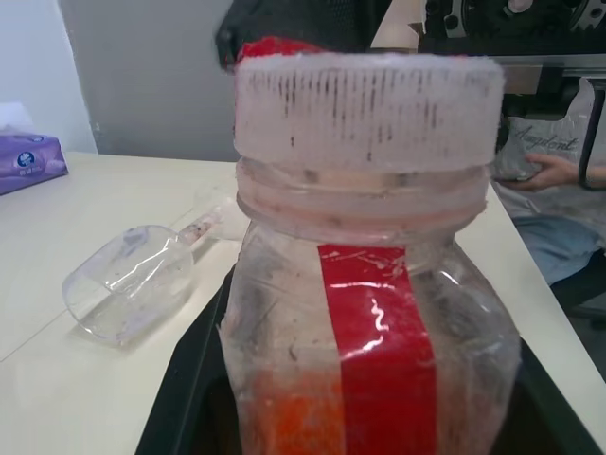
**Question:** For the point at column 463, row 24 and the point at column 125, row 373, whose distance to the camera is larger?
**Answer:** point at column 125, row 373

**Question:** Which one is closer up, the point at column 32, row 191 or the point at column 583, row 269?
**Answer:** point at column 32, row 191

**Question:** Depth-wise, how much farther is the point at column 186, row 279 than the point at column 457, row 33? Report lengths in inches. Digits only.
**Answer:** 7.1

